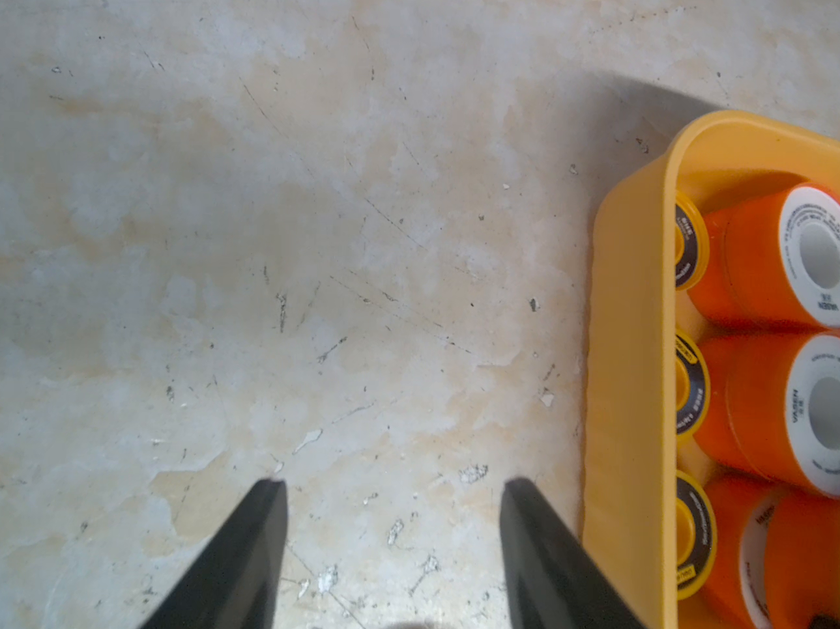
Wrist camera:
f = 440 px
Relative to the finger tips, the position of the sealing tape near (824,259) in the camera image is higher.
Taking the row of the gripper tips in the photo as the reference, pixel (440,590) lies below it.
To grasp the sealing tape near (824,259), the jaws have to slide right.
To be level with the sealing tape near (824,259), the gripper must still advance 13.5 cm.
